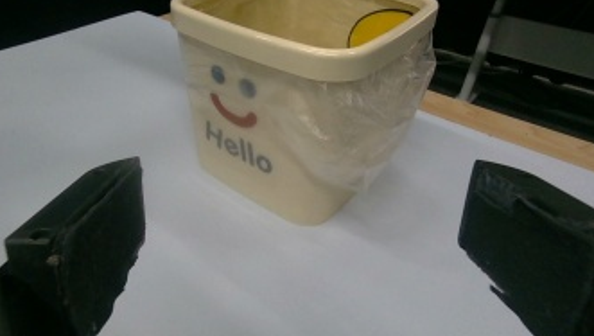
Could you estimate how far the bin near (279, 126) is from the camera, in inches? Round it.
10 in
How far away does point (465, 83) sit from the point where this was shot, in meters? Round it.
1.74 m
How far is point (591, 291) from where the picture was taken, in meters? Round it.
0.07 m
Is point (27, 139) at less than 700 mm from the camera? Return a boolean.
true
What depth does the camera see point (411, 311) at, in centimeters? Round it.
26 cm
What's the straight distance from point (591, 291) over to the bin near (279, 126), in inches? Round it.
8 in
